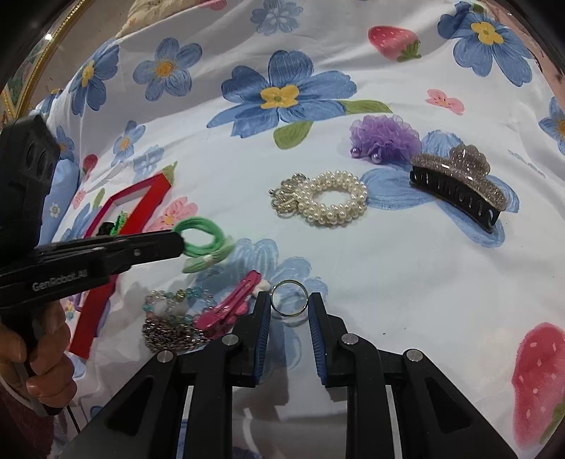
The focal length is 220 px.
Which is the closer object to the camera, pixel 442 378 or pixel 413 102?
pixel 442 378

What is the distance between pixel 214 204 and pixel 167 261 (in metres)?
0.080

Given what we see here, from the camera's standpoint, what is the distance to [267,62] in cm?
33.8

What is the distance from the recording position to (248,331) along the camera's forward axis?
88mm

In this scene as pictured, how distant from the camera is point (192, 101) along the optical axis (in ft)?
1.267

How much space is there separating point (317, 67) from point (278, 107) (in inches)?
5.60

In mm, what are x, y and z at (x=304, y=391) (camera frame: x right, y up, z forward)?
(9, -82, 100)

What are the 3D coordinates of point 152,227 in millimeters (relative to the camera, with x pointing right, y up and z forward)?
(-176, 19, 246)

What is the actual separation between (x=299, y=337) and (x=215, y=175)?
0.731 feet

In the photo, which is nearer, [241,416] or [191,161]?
[241,416]

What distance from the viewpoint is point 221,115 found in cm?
36.7

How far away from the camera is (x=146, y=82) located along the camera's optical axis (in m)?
0.332

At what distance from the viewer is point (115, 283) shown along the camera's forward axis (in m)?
0.204

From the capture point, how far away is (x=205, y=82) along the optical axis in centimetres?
35.9

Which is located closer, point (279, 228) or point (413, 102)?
point (279, 228)

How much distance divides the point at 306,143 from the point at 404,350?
0.237 metres

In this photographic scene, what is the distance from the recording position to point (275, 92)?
351 mm
